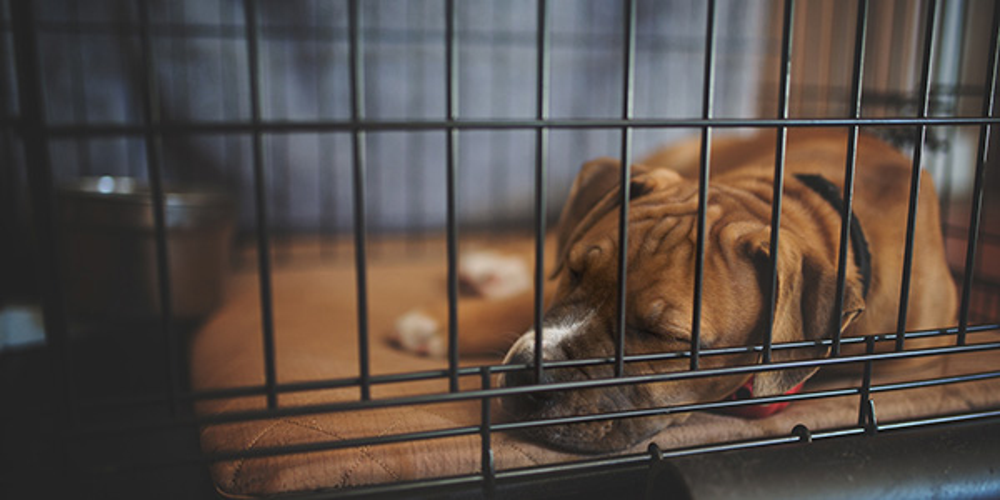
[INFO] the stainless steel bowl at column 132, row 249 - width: 6.7 inches
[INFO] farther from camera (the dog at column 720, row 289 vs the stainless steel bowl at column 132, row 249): The stainless steel bowl
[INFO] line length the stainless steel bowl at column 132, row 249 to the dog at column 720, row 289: 24.7 inches
